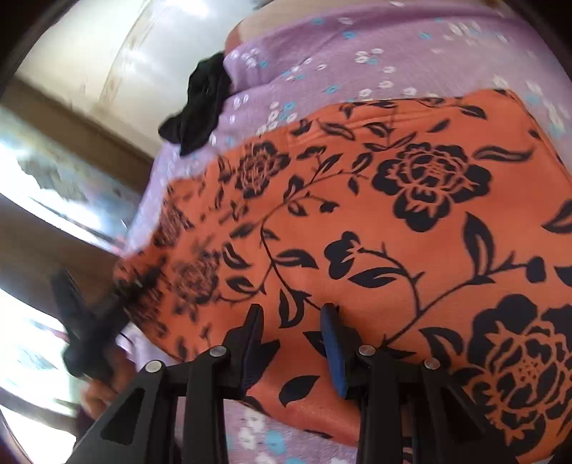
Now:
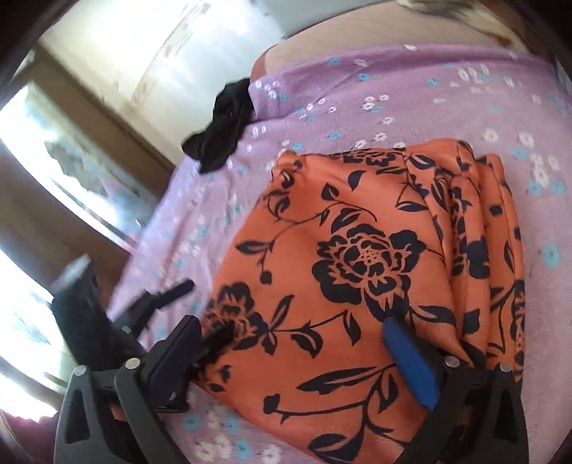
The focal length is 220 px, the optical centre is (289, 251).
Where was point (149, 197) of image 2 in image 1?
[131, 194]
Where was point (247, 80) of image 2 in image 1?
[221, 54]
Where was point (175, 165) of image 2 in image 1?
[154, 157]
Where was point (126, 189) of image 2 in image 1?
[106, 191]
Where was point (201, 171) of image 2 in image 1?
[182, 154]
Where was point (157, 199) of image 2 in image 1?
[139, 195]
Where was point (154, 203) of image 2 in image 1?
[137, 200]
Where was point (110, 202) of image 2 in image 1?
[92, 207]
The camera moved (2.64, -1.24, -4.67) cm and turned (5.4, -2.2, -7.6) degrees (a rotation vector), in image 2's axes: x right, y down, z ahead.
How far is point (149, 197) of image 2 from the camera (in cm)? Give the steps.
Match in image 1: (131, 194)
Lens distortion: too large to triangulate
Depth by eye ~ 105.0 cm
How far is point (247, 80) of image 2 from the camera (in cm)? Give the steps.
Match in image 1: (221, 54)
Lens distortion: too large to triangulate
Depth by eye ~ 51.8 cm
